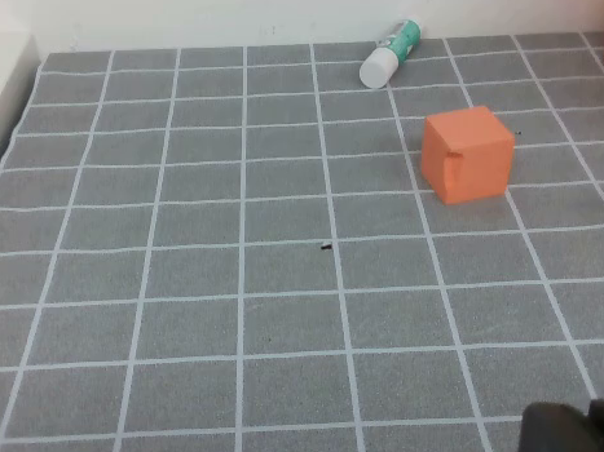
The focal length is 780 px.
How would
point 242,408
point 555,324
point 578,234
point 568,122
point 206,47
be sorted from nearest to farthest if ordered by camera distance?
point 242,408 < point 555,324 < point 578,234 < point 568,122 < point 206,47

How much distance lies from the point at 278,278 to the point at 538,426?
0.28 metres

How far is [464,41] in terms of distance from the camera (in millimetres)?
579

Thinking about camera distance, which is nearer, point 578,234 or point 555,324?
point 555,324

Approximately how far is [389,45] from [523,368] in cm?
27.7

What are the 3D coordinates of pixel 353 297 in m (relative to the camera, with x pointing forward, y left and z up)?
(0.373, -0.025, -0.034)

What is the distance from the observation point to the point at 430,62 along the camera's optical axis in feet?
1.83

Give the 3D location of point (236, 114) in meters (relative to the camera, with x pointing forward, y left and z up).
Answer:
(0.511, 0.043, 0.073)

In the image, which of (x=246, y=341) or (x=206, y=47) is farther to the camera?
(x=206, y=47)

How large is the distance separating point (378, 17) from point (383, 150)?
0.15 m

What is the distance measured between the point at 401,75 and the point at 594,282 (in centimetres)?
22.2

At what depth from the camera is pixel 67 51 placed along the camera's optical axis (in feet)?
1.96

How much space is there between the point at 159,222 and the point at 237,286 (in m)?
0.07

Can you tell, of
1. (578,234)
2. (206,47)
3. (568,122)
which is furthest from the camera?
(206,47)

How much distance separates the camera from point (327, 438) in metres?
0.31

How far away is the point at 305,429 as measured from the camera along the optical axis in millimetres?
313

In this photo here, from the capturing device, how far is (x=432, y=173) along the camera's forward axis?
1.432ft

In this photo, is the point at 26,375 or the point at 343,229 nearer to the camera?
the point at 26,375

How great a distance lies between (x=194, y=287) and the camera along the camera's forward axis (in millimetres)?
381

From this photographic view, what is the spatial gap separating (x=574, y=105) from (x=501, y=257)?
0.16 m

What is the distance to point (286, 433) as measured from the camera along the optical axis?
0.31 metres

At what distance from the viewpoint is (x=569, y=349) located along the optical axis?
0.34m

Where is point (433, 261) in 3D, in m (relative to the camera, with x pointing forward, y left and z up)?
(0.392, -0.066, -0.018)
